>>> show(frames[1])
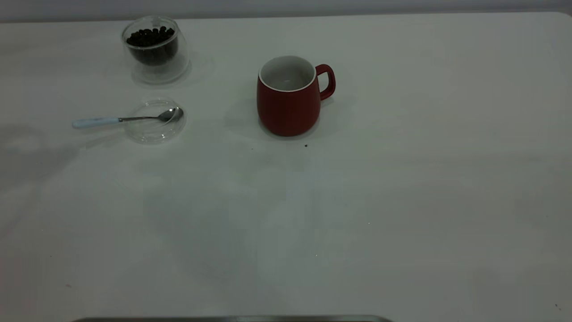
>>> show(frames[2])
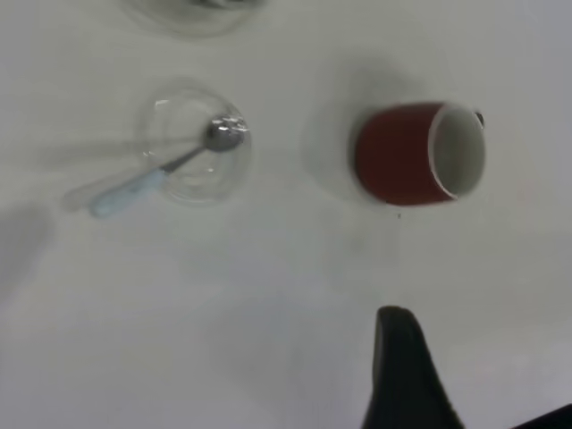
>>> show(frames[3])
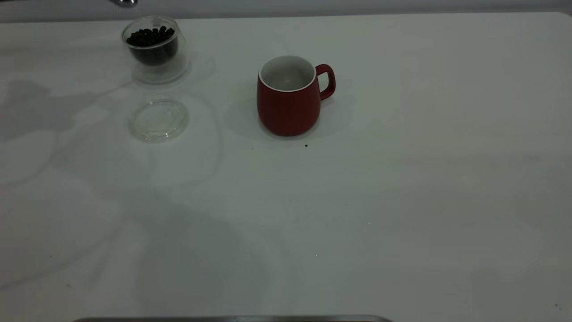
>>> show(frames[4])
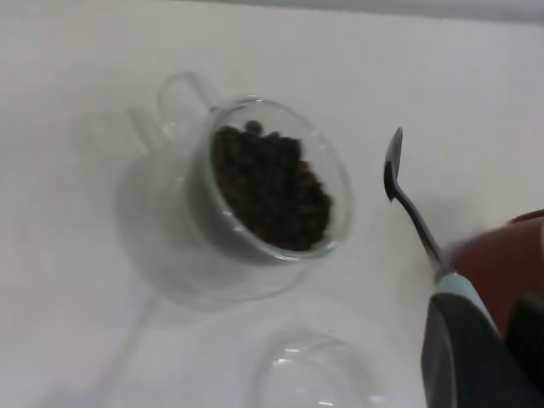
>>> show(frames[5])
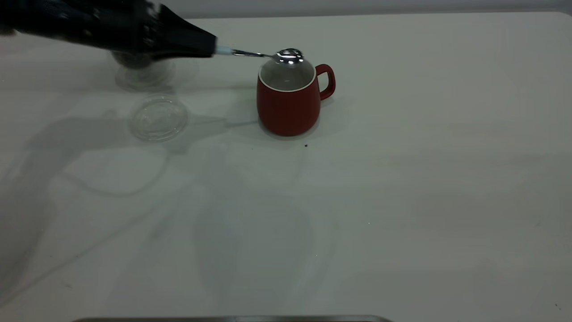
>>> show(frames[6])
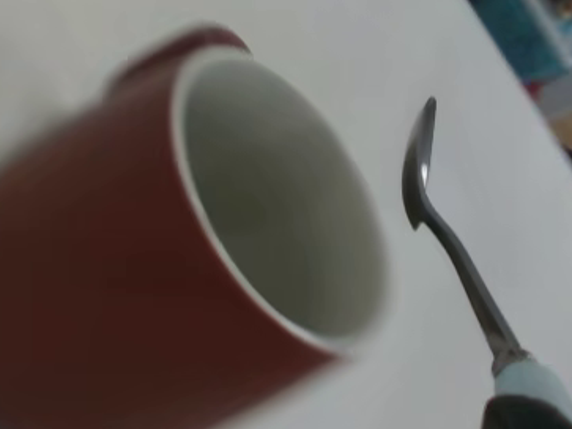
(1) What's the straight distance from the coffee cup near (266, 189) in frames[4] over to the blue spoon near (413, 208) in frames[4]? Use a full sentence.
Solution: Measured in 3D, the distance from the coffee cup near (266, 189) in frames[4] to the blue spoon near (413, 208) in frames[4] is 8.7 inches.
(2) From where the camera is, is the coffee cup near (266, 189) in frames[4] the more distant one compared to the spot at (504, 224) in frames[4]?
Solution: Nope
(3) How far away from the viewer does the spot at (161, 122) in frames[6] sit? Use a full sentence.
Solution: The camera's distance to the spot at (161, 122) in frames[6] comes out to 7.7 inches.
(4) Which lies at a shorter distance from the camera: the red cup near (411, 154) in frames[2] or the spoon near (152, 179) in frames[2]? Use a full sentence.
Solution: For the red cup near (411, 154) in frames[2] versus the spoon near (152, 179) in frames[2], closer to the camera is the spoon.
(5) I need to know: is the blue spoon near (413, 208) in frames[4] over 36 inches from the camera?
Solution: Nope
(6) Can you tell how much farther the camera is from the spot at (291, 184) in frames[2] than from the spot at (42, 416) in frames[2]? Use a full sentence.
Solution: How much farther the spot at (291, 184) in frames[2] is than the spot at (42, 416) in frames[2] from the camera: 4.5 inches.
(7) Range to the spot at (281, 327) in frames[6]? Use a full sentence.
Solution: The spot at (281, 327) in frames[6] appears at a camera distance of 7.7 inches.
